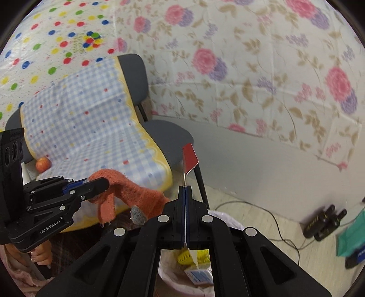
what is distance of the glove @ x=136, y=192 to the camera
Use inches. Close to 6.4 inches.
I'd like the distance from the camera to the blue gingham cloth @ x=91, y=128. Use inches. Close to 20.4 inches.
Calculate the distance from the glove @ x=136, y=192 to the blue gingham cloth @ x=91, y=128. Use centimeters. It's about 53.0 centimeters.
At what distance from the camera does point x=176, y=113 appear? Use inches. That's 27.3 inches.
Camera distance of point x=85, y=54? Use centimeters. About 51.8 centimeters from the camera.
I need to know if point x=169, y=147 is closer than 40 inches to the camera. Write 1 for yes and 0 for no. 1
